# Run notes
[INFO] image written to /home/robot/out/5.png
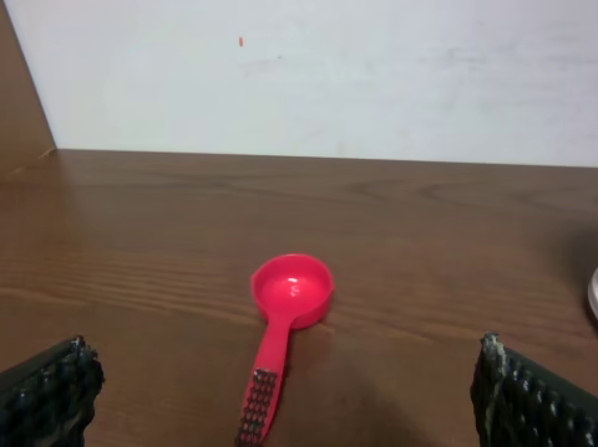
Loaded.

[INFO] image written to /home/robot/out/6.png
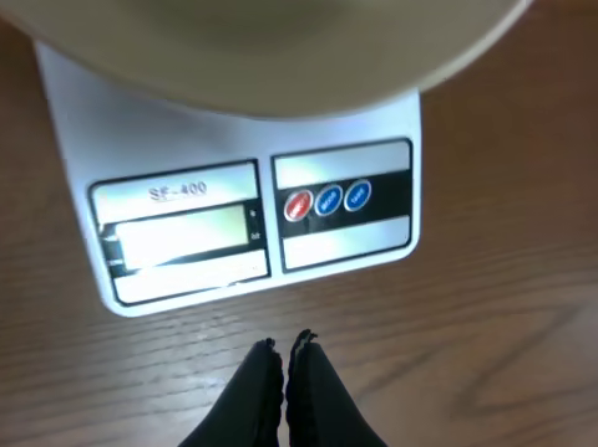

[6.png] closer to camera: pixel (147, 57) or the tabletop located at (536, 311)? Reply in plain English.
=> Pixel (147, 57), it seems.
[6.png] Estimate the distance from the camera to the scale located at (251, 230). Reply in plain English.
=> Looks like 7.1in.
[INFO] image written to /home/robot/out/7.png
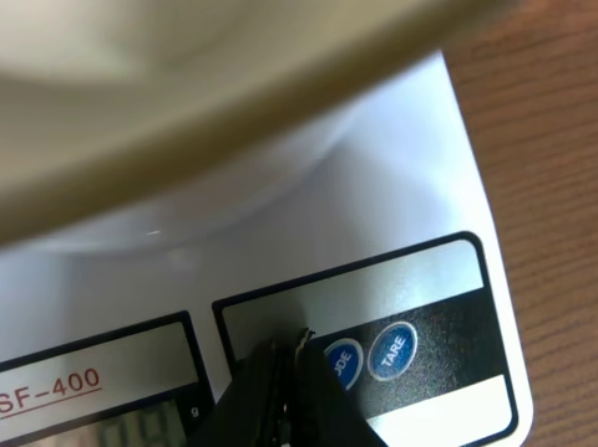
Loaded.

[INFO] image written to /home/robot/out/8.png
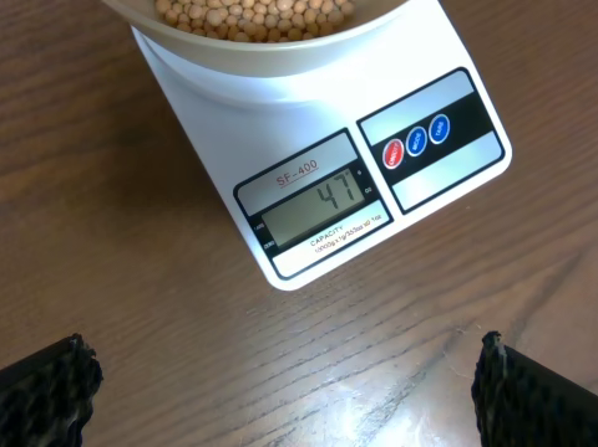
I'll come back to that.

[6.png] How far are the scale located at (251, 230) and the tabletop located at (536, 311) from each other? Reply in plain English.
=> 7.8in or so.
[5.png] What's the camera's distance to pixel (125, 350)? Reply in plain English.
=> Close to 12.0in.
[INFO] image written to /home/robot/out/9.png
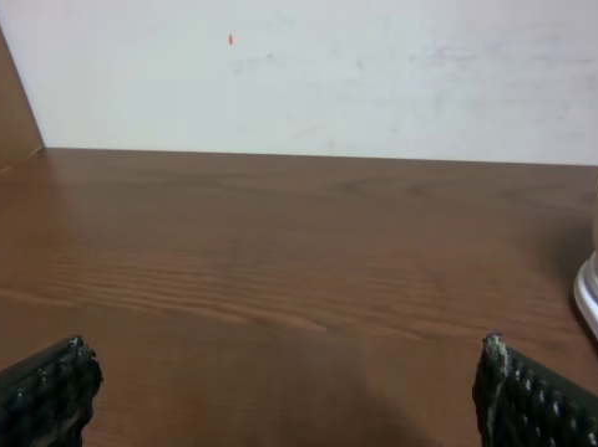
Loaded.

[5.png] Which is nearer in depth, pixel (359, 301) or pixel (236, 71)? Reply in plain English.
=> Pixel (359, 301) is closer.
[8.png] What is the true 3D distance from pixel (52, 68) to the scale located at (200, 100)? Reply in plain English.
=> It comes to 3.2in.
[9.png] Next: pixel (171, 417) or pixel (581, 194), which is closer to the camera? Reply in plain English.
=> I'd say pixel (171, 417).
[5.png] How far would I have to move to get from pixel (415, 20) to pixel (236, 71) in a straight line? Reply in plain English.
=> Around 9.7in.
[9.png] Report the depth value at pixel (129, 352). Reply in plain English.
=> I'd say 12.4in.
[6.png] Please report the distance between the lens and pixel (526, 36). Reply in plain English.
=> 8.8in, roughly.
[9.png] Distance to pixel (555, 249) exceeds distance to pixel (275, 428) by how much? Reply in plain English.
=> I'd say 5.3in.
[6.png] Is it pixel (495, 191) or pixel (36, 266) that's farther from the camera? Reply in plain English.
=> My answer is pixel (495, 191).
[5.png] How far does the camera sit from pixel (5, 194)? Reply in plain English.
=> Somewhere near 21.4in.
